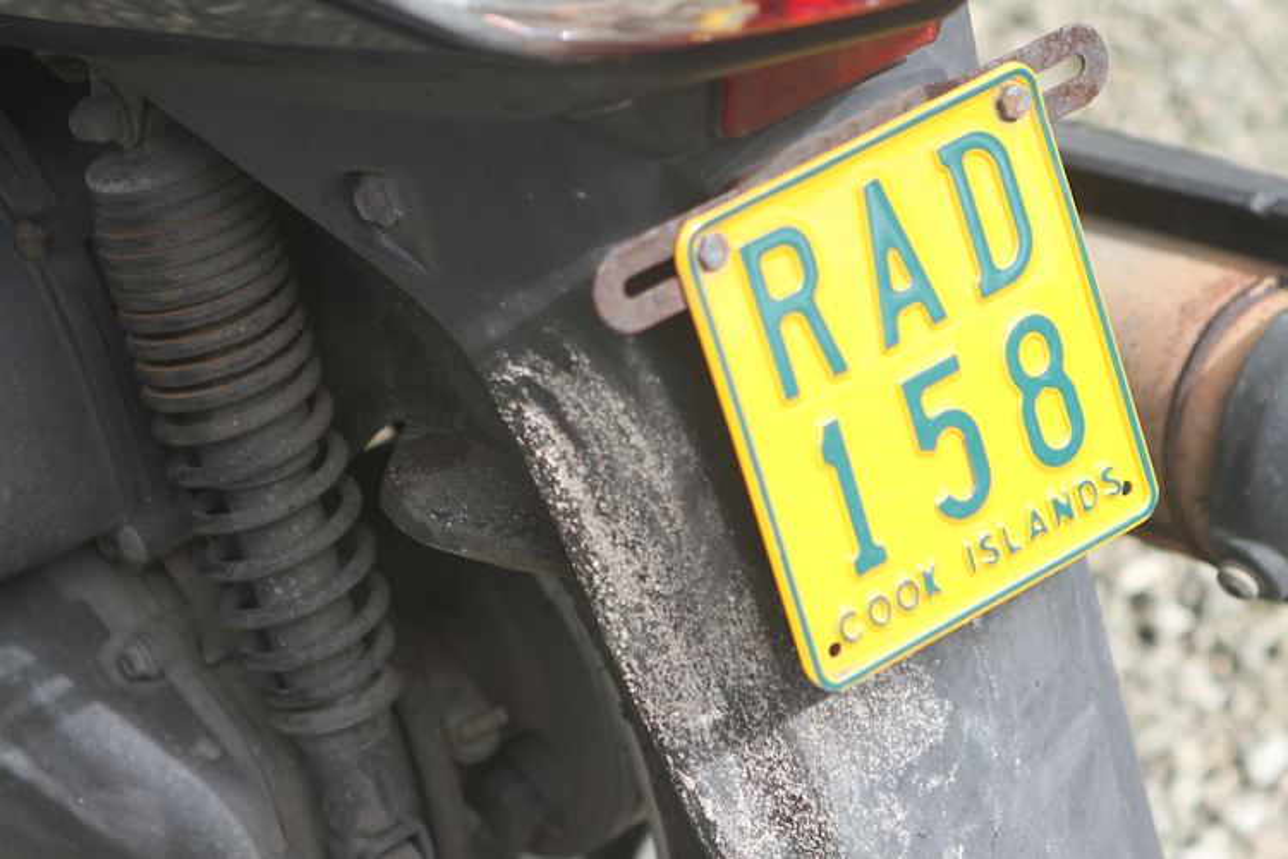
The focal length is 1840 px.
<question>Distance of the rusty metal bracket at (856,127) relative to the coil spring at (246,421)?
Options: 3.7 inches | 15.7 inches | 9.7 inches | 6.0 inches</question>
<answer>9.7 inches</answer>
<question>how wide the coil spring is?
Options: 2.4 inches | 1.5 inches</question>
<answer>2.4 inches</answer>
<question>quick check: the rusty metal bracket at (856,127) or the coil spring closer to cam?
Options: the coil spring | the rusty metal bracket</question>
<answer>the rusty metal bracket</answer>
<question>How wide should I open the fingers to get around the yellow license plate?
Options: 2.9 inches | 4.9 inches</question>
<answer>4.9 inches</answer>
<question>What's the z-distance of the yellow license plate from the camera?
Options: 10.3 inches | 22.6 inches | 49.3 inches | 107.6 inches</question>
<answer>22.6 inches</answer>
<question>Which object is physically larger, the coil spring or the rusty metal bracket at (856,127)?
Options: the coil spring | the rusty metal bracket</question>
<answer>the coil spring</answer>
